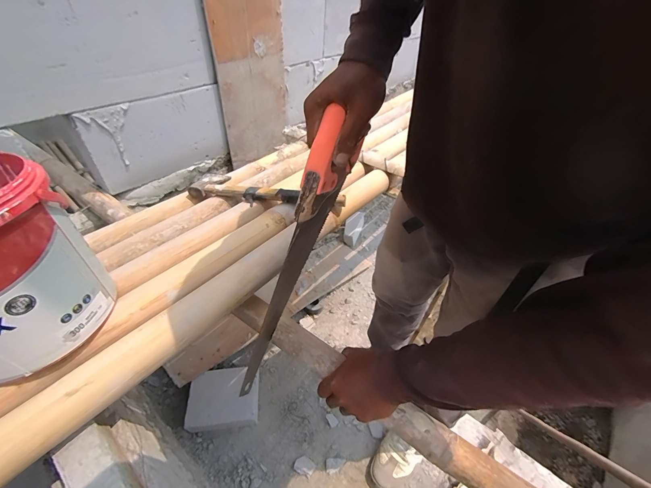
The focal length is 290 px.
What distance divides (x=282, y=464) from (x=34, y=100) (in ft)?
3.306

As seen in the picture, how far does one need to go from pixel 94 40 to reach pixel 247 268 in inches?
21.21

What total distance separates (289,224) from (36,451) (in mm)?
432

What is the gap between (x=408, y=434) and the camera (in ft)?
1.332

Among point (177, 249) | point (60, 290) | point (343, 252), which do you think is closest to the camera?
point (60, 290)

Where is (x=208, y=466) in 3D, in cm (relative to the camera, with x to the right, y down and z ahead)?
(-32.1, 61.0, 78.6)

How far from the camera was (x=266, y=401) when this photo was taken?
3.016 ft

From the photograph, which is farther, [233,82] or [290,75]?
[290,75]

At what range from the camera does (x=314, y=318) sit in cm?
114.7

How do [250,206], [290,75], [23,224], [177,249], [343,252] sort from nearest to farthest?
[23,224] → [177,249] → [250,206] → [290,75] → [343,252]

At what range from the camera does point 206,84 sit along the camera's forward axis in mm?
758

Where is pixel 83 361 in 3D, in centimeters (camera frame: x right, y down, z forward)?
(-29.9, 14.5, 35.6)

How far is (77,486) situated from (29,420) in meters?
0.087

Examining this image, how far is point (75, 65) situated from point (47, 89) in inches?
2.65

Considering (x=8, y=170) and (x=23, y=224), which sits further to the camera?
(x=8, y=170)

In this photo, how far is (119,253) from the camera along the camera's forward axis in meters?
0.479

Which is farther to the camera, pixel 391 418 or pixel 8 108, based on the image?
pixel 8 108

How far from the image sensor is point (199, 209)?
57.4cm

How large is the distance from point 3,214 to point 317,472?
893mm

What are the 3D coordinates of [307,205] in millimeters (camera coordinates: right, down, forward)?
(-23, -48, 361)

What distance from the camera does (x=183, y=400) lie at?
0.898 meters

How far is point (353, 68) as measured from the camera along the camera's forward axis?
0.313 metres

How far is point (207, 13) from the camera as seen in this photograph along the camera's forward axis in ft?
2.185
